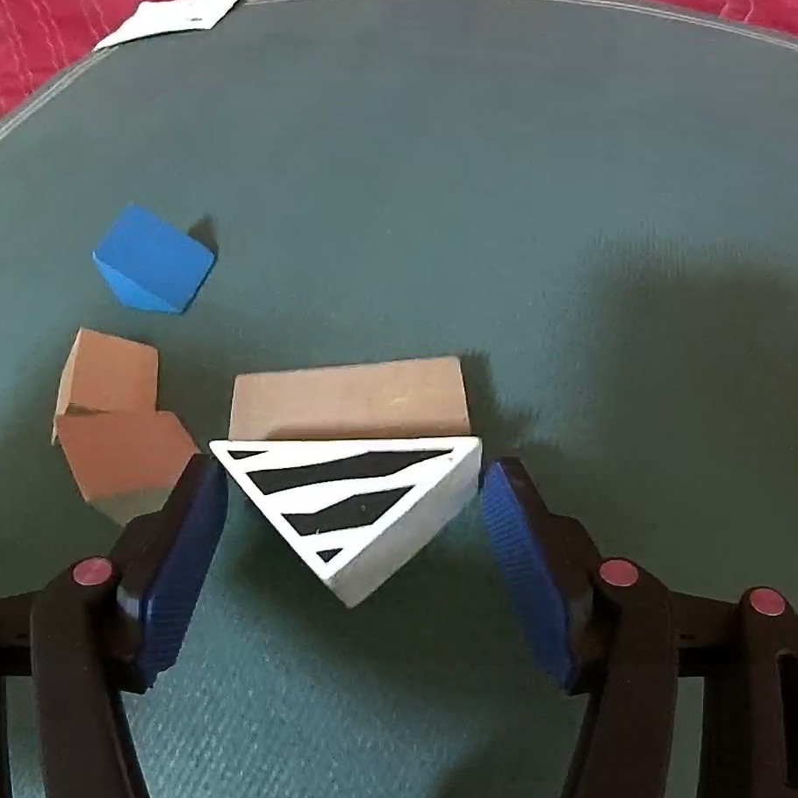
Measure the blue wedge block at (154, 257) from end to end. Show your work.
Actual span ≈ 3.4 cm
Edge pixels: (126, 306), (173, 225)
Apparent span = √((173 − 126)² + (306 − 225)²) = 94 px
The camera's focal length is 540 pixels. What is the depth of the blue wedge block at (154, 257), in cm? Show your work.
Depth = focal length × actual span ÷ apparent span = 540 × 3.4 ÷ 94 = 19.5 cm
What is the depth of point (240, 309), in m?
0.178
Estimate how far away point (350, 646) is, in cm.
10.4
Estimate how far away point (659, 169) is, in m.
0.197
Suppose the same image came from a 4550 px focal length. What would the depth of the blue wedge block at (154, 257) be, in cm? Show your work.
Depth = focal length × actual span ÷ apparent span = 4550 × 3.4 ÷ 94 = 164.6 cm
